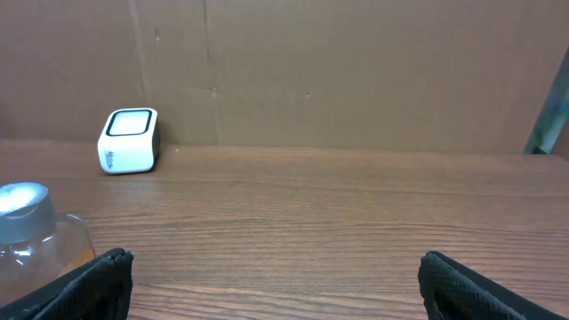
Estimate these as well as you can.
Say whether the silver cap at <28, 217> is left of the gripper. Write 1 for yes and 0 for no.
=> 1
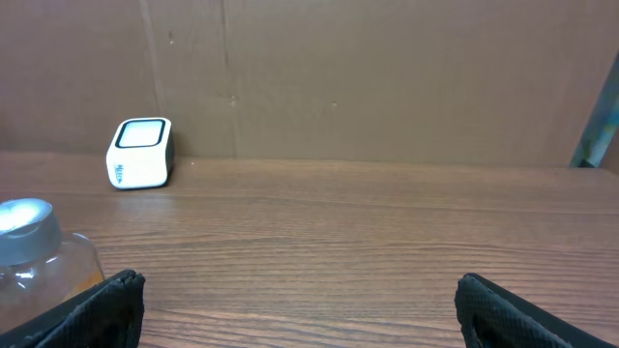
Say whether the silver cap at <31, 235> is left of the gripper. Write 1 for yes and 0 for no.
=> 1
